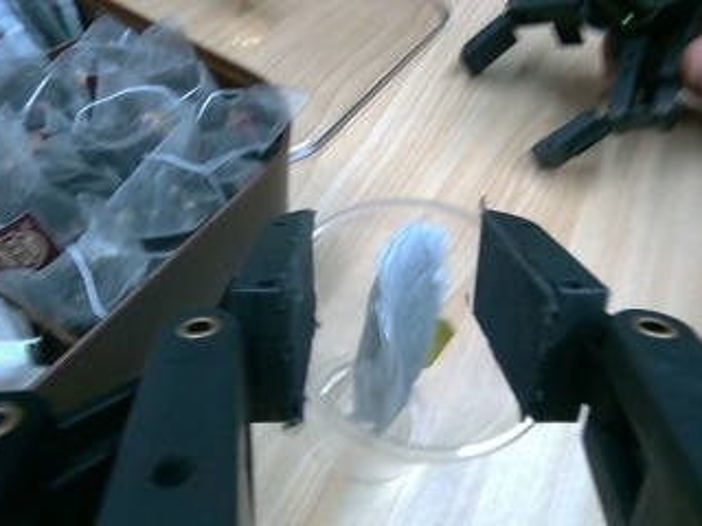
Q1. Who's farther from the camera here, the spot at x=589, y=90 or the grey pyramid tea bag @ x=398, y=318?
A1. spot at x=589, y=90

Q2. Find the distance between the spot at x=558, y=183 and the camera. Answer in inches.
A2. 11.3

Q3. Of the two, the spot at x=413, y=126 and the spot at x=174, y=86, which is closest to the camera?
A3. spot at x=174, y=86

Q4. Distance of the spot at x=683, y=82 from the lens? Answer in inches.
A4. 10.0

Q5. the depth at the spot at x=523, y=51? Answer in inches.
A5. 14.4

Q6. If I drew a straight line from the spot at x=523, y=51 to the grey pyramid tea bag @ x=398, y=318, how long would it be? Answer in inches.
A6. 13.1

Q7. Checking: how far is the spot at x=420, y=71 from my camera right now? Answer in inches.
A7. 13.1

